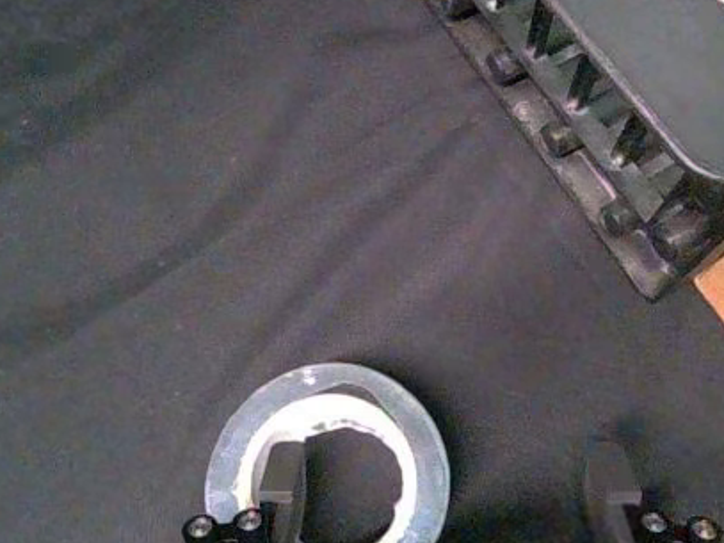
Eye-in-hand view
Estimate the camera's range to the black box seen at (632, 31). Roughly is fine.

From the lens, the black box seen at (632, 31) is about 14 cm away.

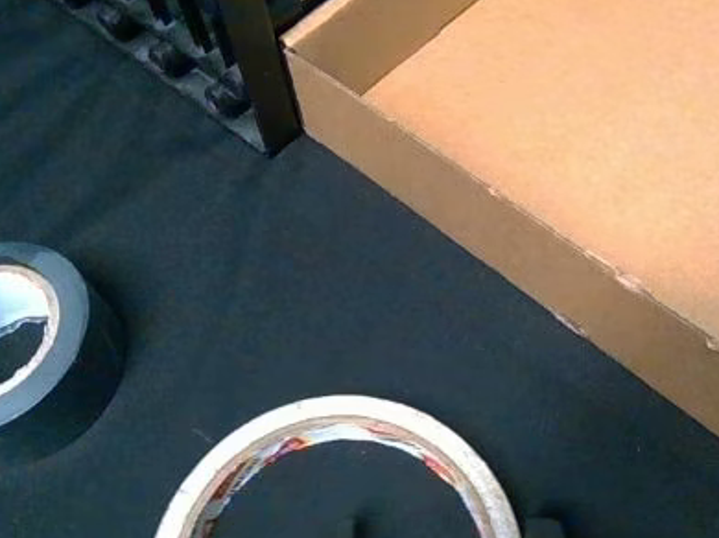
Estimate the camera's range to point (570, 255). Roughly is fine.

From the lens, point (570, 255) is about 18 cm away.

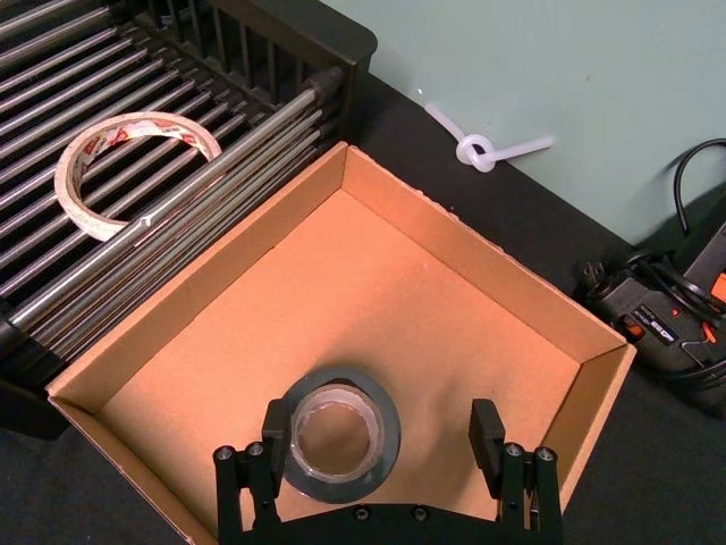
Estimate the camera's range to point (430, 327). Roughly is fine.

From the lens, point (430, 327) is about 26 cm away.

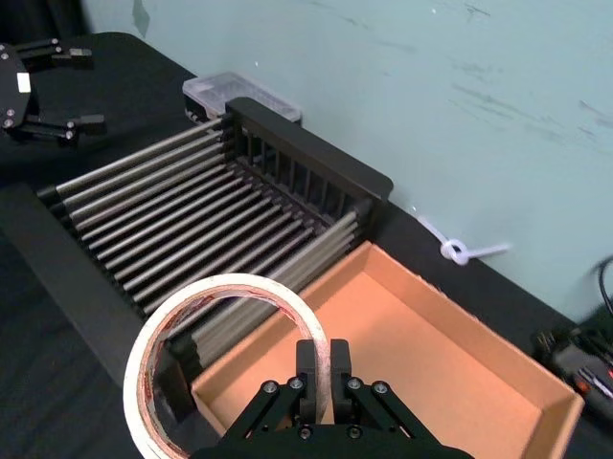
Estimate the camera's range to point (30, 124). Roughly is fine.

From the lens, point (30, 124) is about 31 cm away.

